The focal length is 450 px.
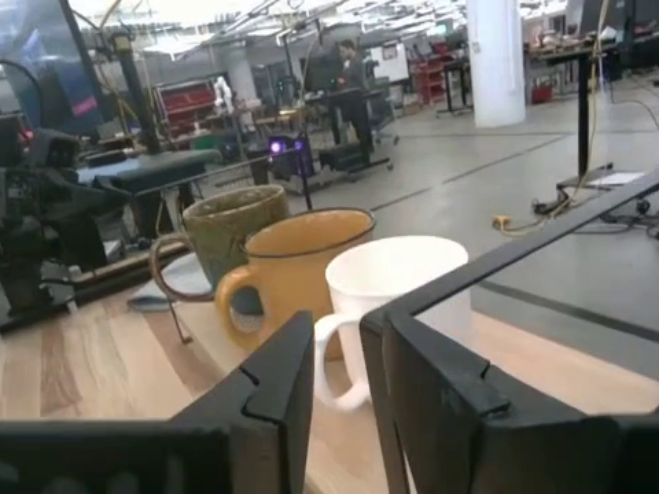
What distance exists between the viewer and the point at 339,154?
495.5cm

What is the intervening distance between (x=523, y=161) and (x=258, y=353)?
4.799 m

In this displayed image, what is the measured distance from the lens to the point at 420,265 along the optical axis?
300 mm

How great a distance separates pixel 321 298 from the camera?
0.331 metres

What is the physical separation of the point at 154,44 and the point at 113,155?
3.758 metres

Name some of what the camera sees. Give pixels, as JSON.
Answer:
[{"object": "white mug", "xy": [390, 292]}]

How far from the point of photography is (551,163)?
418.1 cm

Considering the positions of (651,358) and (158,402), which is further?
(651,358)

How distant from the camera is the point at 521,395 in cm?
6.5

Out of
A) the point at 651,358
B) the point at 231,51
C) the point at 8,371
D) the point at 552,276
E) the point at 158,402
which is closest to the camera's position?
the point at 158,402

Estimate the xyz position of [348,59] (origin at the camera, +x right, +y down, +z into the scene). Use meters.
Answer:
(0.197, -2.063, 4.920)

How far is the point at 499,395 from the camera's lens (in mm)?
65

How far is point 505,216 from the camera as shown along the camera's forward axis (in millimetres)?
3163

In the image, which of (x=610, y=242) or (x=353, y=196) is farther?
(x=353, y=196)

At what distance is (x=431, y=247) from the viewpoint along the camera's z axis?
0.974 feet

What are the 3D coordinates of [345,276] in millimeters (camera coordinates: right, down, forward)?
(10, 19, 293)

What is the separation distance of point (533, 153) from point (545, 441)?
16.822 feet

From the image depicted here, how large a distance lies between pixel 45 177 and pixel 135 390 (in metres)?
0.287
